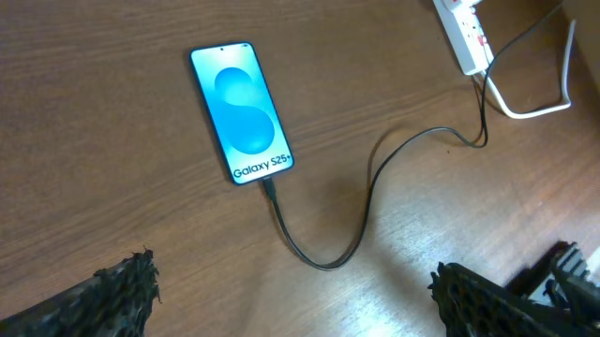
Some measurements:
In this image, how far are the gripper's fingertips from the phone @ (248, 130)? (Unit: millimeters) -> 265
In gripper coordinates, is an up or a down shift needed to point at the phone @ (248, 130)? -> down
